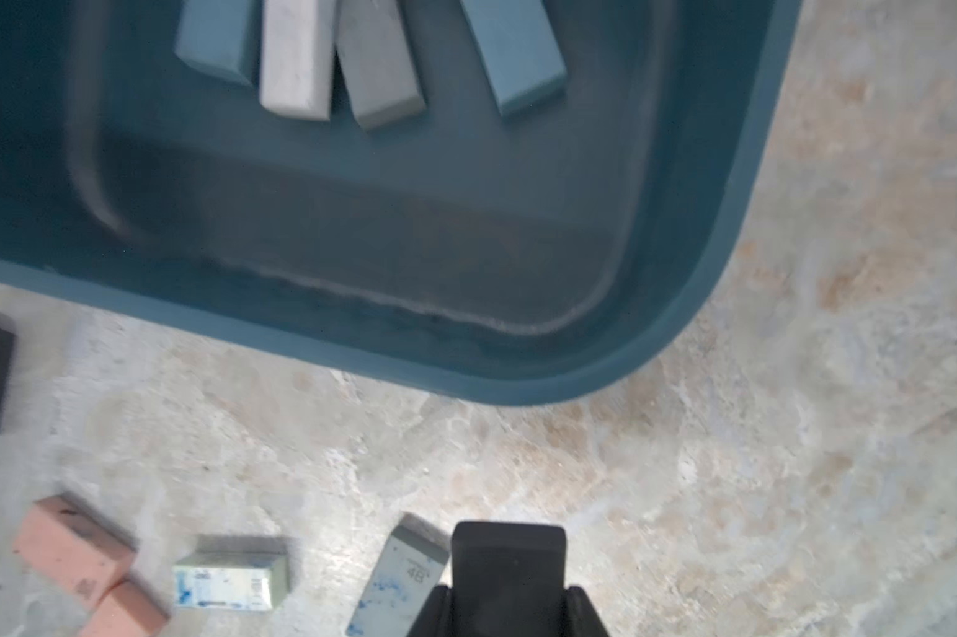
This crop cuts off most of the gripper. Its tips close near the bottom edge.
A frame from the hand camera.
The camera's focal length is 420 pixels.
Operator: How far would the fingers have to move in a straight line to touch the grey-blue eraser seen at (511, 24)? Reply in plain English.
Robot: From the fingertips, the distance to the grey-blue eraser seen at (511, 24) comes to 16.5 cm.
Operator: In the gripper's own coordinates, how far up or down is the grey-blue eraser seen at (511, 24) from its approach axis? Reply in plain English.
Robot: The up/down move of the end effector in its own frame that lines it up with the grey-blue eraser seen at (511, 24) is 12.2 cm up.
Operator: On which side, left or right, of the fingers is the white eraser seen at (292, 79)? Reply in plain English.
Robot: In this image, the white eraser seen at (292, 79) sits on the gripper's left.
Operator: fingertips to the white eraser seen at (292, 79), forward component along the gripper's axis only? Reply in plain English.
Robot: The white eraser seen at (292, 79) lies ahead of the gripper tips, along the gripper axis, by 10.7 cm.
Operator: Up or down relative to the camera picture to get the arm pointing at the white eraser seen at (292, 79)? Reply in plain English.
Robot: In the gripper's camera frame, the direction toward the white eraser seen at (292, 79) is up.
